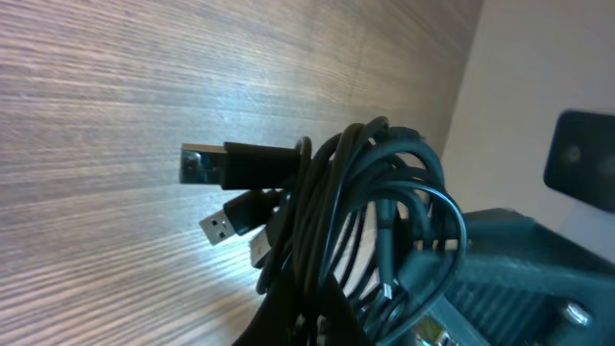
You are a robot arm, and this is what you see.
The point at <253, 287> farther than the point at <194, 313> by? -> From the viewpoint, the point at <253, 287> is farther than the point at <194, 313> by approximately 5.8 cm.
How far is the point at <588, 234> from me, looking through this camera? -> The z-distance from the camera to the point at <588, 234> is 63.4 cm.
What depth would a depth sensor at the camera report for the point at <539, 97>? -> In this image, the depth of the point at <539, 97> is roughly 65.1 cm.
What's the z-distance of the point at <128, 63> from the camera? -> The range from the camera to the point at <128, 63> is 20.6 cm.
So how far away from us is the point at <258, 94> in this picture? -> As far as I can tell, the point at <258, 94> is 29.5 cm from the camera.
